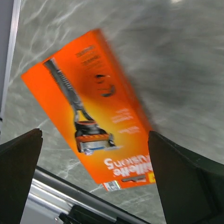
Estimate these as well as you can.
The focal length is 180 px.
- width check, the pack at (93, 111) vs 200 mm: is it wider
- No.
